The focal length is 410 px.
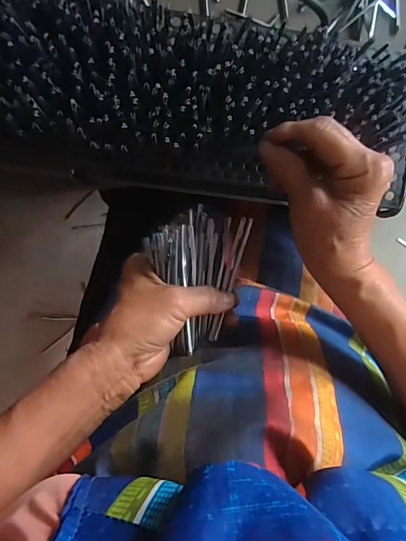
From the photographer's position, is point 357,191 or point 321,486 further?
point 357,191

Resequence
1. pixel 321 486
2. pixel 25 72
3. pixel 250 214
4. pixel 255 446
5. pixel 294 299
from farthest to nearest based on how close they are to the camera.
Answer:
pixel 250 214 > pixel 294 299 > pixel 25 72 > pixel 255 446 > pixel 321 486

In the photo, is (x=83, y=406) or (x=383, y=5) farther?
(x=383, y=5)

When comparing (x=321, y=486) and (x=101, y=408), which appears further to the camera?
(x=101, y=408)

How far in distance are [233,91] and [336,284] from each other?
6.79 inches

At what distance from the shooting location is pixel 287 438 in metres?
0.245

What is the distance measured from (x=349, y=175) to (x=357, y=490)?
0.597ft

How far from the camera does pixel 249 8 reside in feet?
1.463

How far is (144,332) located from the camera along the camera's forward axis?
0.947 feet

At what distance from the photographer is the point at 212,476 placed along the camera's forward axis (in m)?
0.177

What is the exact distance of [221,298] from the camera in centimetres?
32.1

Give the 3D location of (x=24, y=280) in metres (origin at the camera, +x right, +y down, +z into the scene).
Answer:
(-0.412, 0.023, 0.940)

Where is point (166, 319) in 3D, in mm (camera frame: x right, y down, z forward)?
(-26, 35, 294)

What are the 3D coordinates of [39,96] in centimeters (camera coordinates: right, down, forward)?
(-12.6, -13.4, 31.3)

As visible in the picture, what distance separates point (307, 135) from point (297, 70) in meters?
0.090

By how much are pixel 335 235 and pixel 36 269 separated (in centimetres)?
81.7

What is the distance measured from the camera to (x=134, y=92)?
0.317 metres

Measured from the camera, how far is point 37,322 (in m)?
0.943

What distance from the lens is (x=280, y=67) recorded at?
0.329 metres

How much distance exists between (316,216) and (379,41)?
12.41 inches

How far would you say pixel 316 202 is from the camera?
0.273 meters

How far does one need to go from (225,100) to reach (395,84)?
0.474ft

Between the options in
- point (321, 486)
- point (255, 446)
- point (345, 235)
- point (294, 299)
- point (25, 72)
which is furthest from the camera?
point (294, 299)
